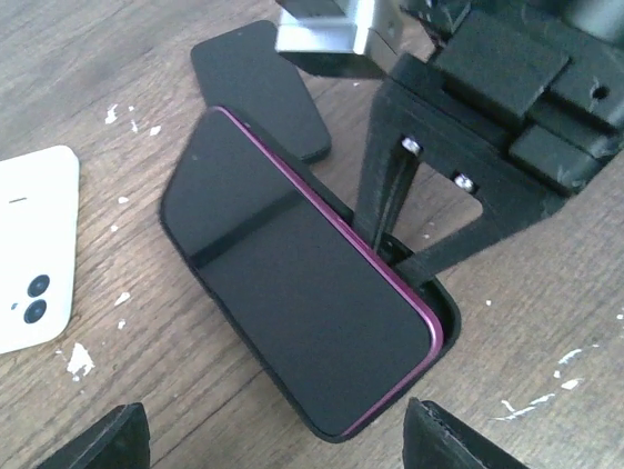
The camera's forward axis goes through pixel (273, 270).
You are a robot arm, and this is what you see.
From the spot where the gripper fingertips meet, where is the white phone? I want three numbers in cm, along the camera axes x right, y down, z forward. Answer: [-16.1, -2.7, 17.4]
